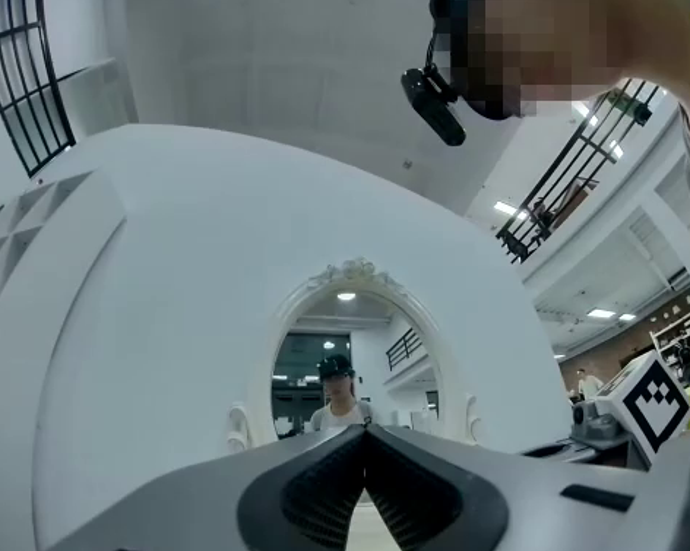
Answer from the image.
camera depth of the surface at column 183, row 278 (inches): 23.5
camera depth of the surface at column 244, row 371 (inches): 17.9
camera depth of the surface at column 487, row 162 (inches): 140.3
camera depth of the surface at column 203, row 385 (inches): 16.6
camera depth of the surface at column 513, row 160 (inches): 127.8
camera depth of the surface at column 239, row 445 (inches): 13.4
